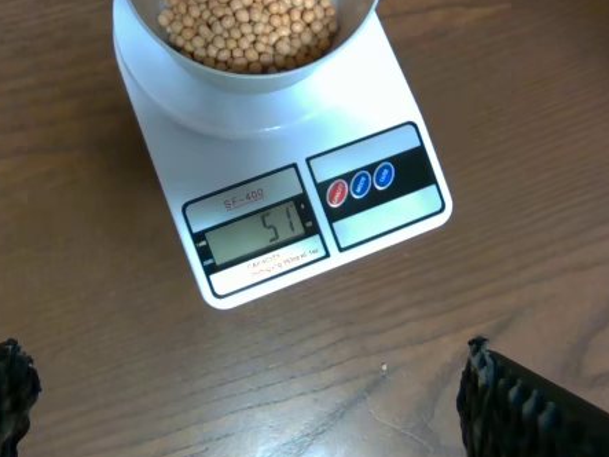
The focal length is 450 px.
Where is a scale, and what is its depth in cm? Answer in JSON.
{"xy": [300, 175], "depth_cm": 25.2}
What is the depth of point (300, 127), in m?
0.254
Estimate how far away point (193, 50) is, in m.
0.222
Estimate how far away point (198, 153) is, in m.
0.247
